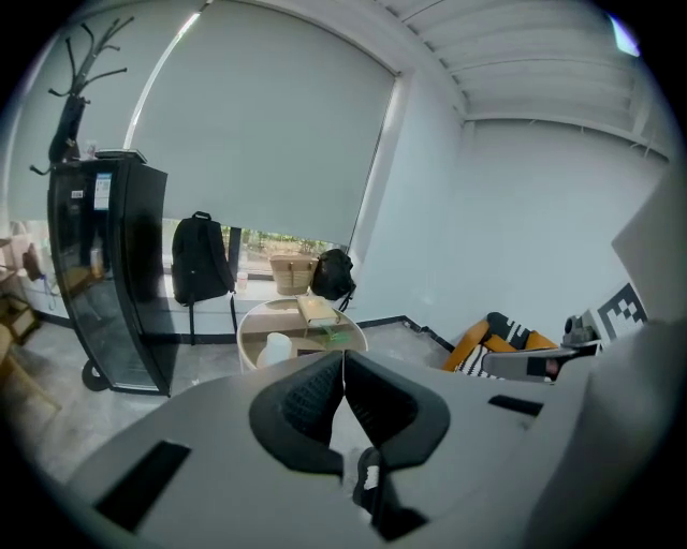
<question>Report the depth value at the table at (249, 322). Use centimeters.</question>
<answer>It's about 72.3 cm away.</answer>
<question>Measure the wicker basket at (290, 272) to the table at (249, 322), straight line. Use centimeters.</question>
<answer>Looks like 48.3 cm.</answer>
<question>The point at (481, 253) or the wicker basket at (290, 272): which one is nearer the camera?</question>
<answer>Going with the wicker basket at (290, 272).</answer>
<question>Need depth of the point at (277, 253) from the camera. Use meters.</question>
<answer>Somewhere near 1.337 m.</answer>
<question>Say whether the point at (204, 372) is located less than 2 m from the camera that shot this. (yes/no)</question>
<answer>yes</answer>
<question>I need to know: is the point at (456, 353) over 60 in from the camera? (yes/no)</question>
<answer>no</answer>
